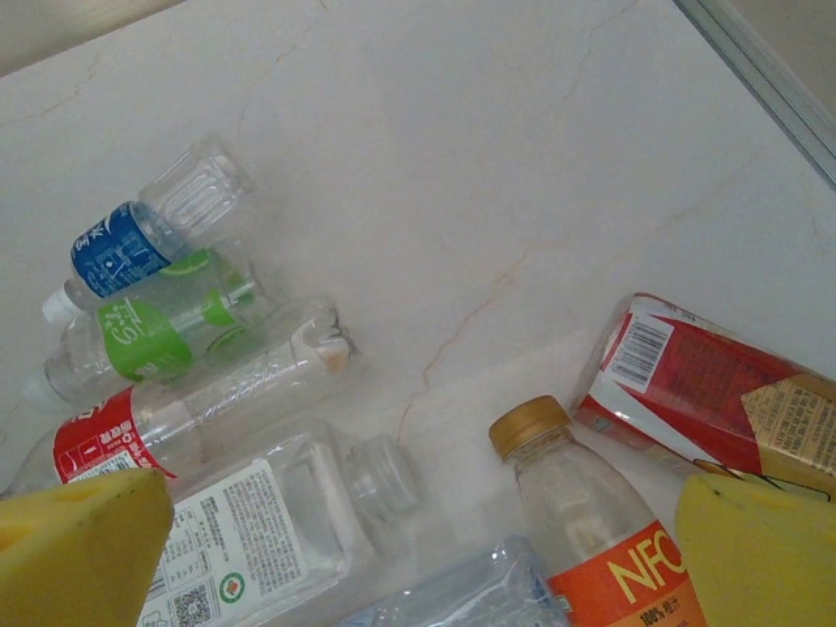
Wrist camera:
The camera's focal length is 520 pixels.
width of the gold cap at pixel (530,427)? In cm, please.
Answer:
About 1.7 centimeters across.
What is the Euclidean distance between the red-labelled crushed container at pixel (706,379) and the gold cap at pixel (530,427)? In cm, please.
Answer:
Roughly 8.0 centimeters in a straight line.
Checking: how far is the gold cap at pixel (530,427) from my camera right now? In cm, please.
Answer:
25.0 centimeters, roughly.
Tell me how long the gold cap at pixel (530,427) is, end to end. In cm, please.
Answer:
Roughly 3.9 centimeters.
